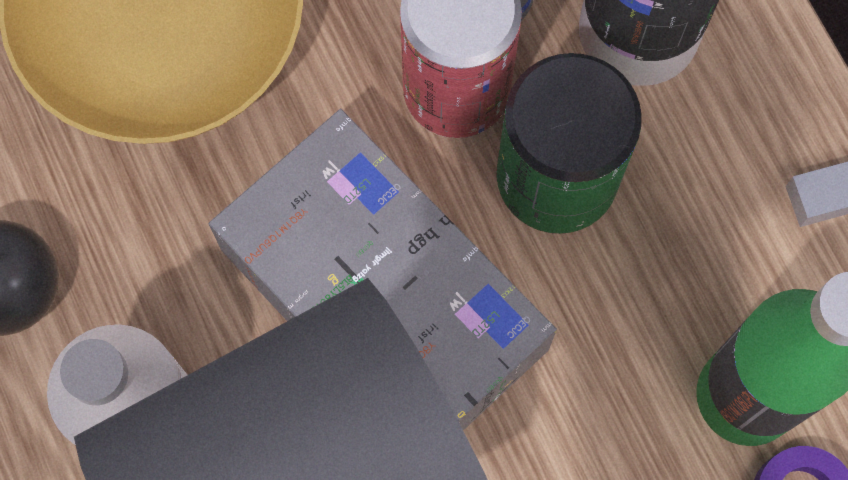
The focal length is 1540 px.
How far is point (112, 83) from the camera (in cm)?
94.6
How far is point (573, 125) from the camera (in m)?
0.83
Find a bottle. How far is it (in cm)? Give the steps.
Pixel: (778, 365)
Edge pixels: (753, 311), (818, 410)
Size in the image = sqrt((818 - 753)**2 + (410 - 311)**2) = 118 px
Physical size ~ 5.7 cm
Depth = focal length * physical size / size in the image = 1540 * 5.7 / 118 = 74.4 cm
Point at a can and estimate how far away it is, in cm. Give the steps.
Pixel: (566, 142)
Edge pixels: (503, 127), (629, 159)
Size in the image = sqrt((629 - 503)**2 + (159 - 127)**2) = 130 px
Physical size ~ 7.0 cm
Depth = focal length * physical size / size in the image = 1540 * 7.0 / 130 = 82.9 cm
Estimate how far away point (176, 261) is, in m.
0.92
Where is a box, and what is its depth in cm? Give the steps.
Pixel: (393, 241)
Edge pixels: (270, 169), (494, 399)
Size in the image = sqrt((494 - 270)**2 + (399 - 169)**2) = 321 px
Physical size ~ 18.1 cm
Depth = focal length * physical size / size in the image = 1540 * 18.1 / 321 = 86.8 cm
